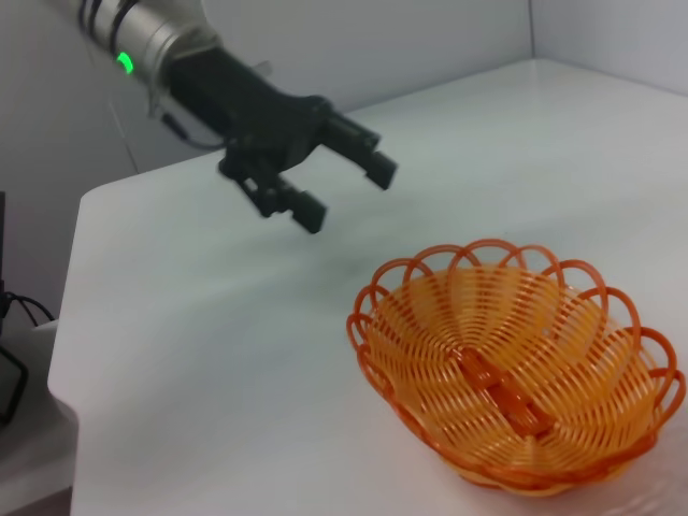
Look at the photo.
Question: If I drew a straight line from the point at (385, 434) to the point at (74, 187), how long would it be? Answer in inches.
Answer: 39.3

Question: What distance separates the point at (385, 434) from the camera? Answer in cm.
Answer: 31.9

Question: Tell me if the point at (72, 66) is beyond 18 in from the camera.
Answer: yes

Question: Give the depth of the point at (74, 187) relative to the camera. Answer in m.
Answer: 1.154

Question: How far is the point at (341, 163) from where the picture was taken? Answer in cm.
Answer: 67.6

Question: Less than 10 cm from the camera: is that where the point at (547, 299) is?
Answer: no

